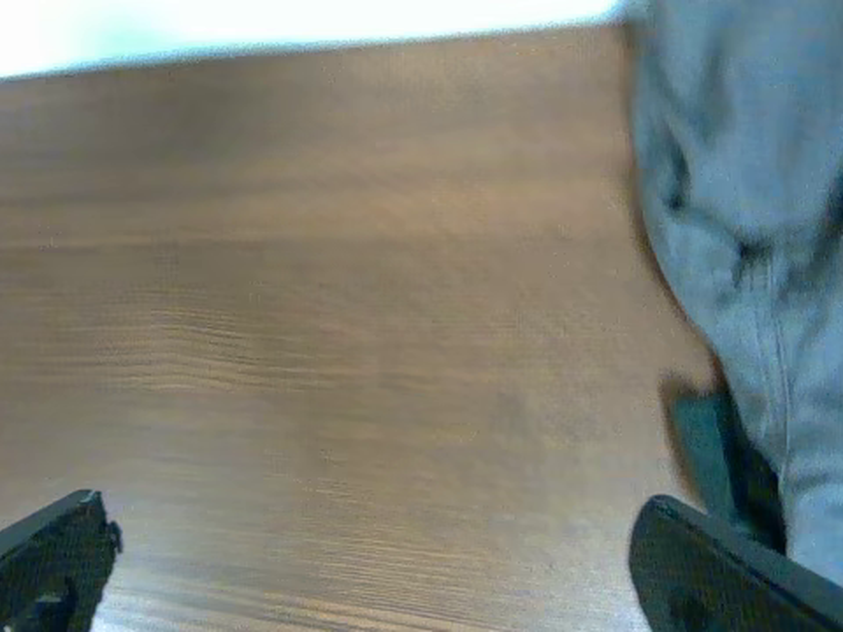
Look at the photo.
> How far must the end effector move forward until its tips are level with the fabric at x=787, y=95, in metres?
0.247 m.
> Before approaching the fabric at x=787, y=95, how far must I move horizontally and vertically to be lined up, in metres?
Right: 0.217 m, up: 0.053 m.
